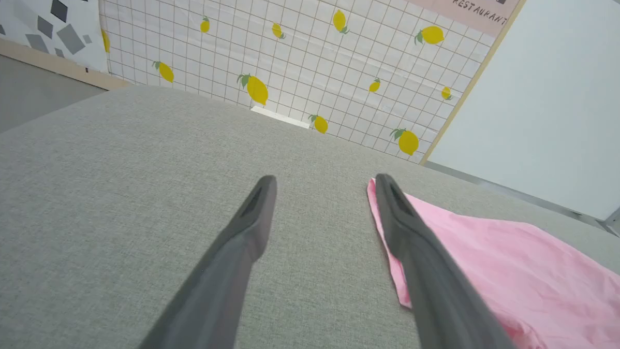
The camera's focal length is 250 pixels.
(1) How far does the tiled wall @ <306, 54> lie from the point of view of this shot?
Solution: 81.6 centimeters
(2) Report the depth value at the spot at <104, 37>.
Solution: 86.8 centimeters
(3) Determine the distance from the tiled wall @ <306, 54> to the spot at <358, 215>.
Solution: 69.2 centimeters
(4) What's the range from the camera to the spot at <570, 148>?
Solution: 102.6 centimeters
